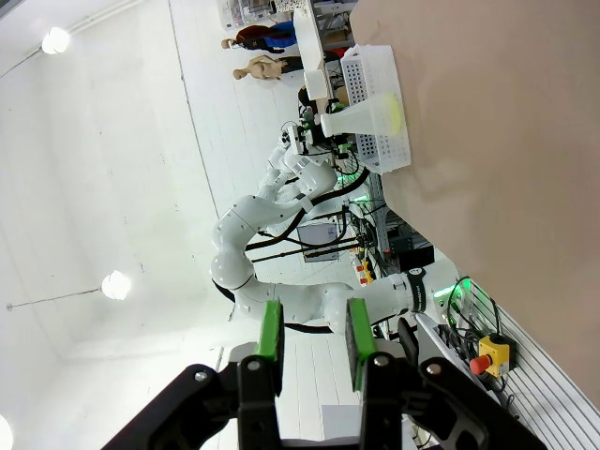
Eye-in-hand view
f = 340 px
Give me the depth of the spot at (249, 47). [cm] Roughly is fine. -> 372 cm
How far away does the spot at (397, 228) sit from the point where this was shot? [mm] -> 2213 mm
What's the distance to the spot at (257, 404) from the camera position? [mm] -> 87 mm
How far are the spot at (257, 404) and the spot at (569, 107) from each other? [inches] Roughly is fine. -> 13 in
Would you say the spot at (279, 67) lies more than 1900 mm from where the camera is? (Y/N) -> Y
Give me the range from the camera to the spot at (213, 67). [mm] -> 4058 mm
